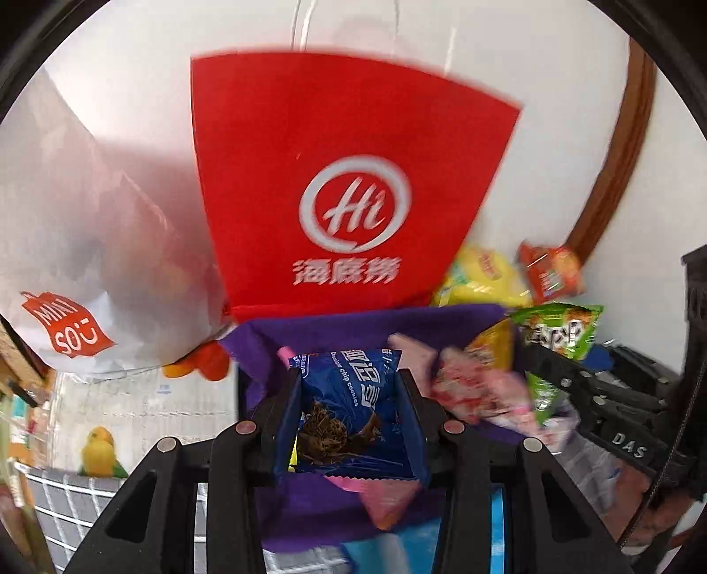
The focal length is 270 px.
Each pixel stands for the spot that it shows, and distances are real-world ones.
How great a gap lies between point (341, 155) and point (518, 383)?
10.32 inches

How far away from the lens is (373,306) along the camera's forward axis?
0.940ft

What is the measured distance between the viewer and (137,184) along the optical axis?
0.692ft

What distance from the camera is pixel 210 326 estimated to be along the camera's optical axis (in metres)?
0.265

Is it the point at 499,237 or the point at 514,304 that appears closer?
the point at 514,304

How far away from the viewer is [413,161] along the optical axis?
17.2 cm

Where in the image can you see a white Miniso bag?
(89, 274)

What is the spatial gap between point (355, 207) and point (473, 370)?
204mm

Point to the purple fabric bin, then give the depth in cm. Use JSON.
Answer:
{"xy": [354, 322], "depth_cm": 28.4}

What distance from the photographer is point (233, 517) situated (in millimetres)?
42

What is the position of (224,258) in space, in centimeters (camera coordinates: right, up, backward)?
(-10.2, 4.0, -20.5)

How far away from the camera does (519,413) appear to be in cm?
22.1

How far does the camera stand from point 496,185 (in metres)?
0.344

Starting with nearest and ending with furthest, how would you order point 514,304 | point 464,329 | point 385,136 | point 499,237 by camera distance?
point 385,136 < point 464,329 < point 514,304 < point 499,237

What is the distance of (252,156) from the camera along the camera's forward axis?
0.147 meters

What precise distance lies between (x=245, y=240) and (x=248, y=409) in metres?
0.140

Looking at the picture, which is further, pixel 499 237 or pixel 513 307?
pixel 499 237

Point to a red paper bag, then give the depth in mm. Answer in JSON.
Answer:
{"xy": [354, 186], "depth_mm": 182}

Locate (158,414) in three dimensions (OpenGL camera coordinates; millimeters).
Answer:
(-190, -108, -208)

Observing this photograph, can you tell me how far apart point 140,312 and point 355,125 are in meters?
0.213
